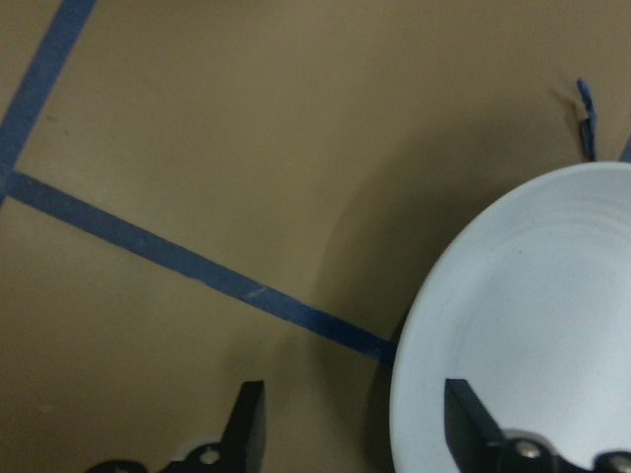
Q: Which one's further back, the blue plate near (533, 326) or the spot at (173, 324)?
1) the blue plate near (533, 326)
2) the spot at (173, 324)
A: 1
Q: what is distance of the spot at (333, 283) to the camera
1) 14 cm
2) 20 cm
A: 2
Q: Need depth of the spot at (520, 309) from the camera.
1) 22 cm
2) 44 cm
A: 1
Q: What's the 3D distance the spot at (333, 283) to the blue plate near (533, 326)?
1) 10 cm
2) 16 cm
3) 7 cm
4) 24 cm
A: 1
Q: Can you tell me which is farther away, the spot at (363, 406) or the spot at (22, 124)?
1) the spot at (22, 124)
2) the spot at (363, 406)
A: 2
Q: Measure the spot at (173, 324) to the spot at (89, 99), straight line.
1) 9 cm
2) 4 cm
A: 1
